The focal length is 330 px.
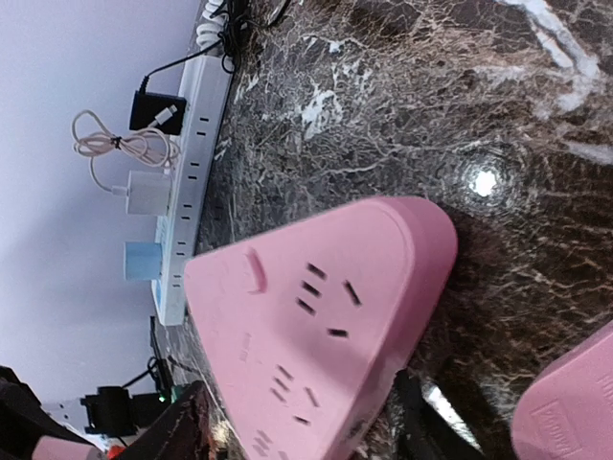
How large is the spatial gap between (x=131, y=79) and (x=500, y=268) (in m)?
0.556

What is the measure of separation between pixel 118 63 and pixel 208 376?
18.82 inches

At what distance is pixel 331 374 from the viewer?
9.1 cm

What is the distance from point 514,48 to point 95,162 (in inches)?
22.50

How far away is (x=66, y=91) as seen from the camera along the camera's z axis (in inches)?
15.97

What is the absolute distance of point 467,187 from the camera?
0.090 metres

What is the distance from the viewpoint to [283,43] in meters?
0.187

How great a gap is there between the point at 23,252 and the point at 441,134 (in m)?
0.667

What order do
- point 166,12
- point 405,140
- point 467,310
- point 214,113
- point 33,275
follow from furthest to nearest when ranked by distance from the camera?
point 33,275 → point 166,12 → point 214,113 → point 405,140 → point 467,310

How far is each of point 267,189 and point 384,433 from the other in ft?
0.481

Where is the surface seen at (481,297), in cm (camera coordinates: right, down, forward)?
(5.4, 2.0, 8.5)

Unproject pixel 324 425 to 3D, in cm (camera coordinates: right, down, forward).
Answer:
(0.9, 6.4, 9.5)

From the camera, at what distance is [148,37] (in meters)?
0.433

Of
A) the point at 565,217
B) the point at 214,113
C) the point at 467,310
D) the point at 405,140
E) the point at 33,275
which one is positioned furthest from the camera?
the point at 33,275

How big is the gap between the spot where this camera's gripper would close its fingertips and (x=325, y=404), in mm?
9

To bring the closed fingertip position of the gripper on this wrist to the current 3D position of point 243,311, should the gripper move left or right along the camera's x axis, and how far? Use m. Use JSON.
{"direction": "left", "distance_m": 0.021}

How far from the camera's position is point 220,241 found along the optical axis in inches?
10.52

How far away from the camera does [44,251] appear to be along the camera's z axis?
48.3 centimetres

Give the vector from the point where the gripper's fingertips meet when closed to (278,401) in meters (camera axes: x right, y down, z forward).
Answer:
(-0.008, 0.012, 0.018)

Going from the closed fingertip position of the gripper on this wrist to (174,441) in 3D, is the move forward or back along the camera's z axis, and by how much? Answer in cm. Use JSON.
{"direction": "back", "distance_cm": 2.5}

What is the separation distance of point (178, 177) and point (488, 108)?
26.1 centimetres

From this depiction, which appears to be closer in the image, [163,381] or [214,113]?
[214,113]

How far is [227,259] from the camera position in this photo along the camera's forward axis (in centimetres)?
13.2

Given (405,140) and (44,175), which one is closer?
(405,140)

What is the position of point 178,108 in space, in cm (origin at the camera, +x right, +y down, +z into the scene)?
(-10.8, -11.0, 27.0)

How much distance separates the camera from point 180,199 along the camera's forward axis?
11.56 inches

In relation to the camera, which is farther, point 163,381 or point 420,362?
point 163,381
